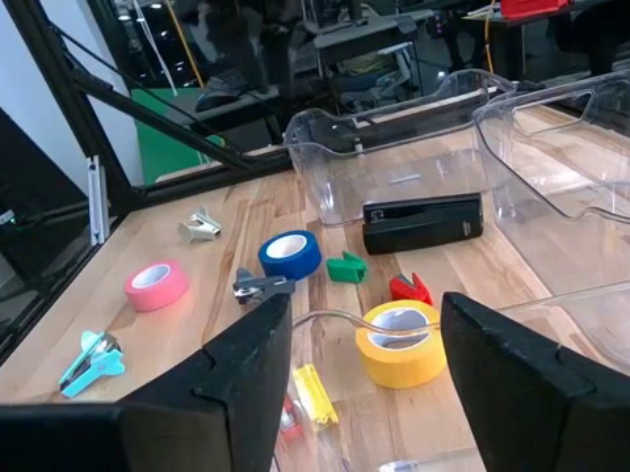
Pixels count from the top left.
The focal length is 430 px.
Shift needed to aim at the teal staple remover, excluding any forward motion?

Left by 8.2 in / down by 6.6 in.

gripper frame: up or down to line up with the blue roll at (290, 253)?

Down.

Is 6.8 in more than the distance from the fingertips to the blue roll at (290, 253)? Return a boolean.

False

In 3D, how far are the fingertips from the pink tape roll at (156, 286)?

14.8 in.

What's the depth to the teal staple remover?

14.0 in.

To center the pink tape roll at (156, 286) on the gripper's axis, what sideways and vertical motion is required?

Left by 7.5 in / down by 5.6 in.

